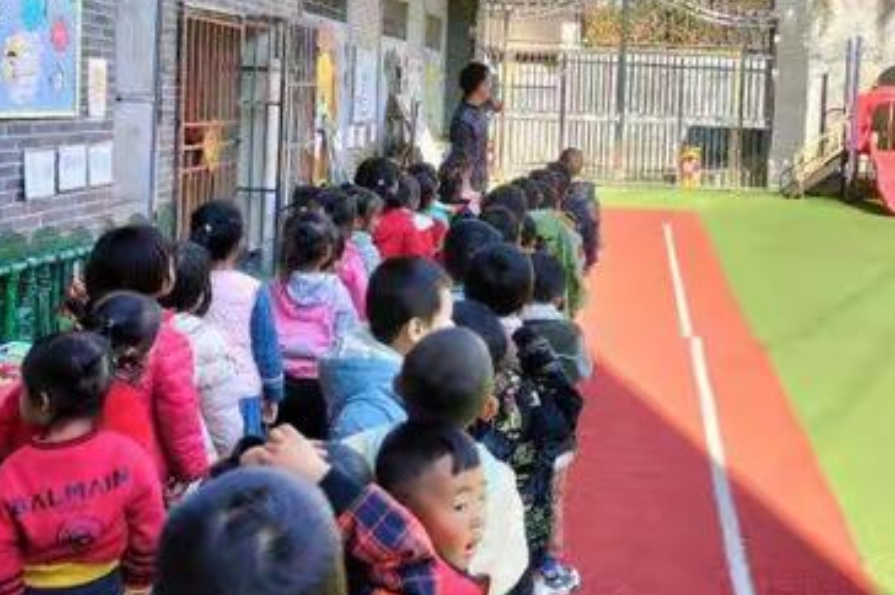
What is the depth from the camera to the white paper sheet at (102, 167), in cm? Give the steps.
Opposite edges: (100, 142), (100, 186)
True span across the view ≈ 25.1 cm
Apparent span = 186 - 142 = 44 px
Focal length ≈ 1160 px
Distance from the camera = focal length · true span / apparent span = 1160 · 25.1 / 44 = 661.7 cm
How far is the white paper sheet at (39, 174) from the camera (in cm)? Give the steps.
Opposite edges: (39, 149), (39, 199)
True span across the view ≈ 25.2 cm
Apparent span = 199 - 149 = 50 px
Distance from the camera = focal length · true span / apparent span = 1160 · 25.2 / 50 = 584.6 cm
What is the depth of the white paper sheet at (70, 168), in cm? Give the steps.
Opposite edges: (71, 145), (71, 191)
True span across the view ≈ 24.5 cm
Apparent span = 191 - 145 = 46 px
Distance from the camera = focal length · true span / apparent span = 1160 · 24.5 / 46 = 617.8 cm
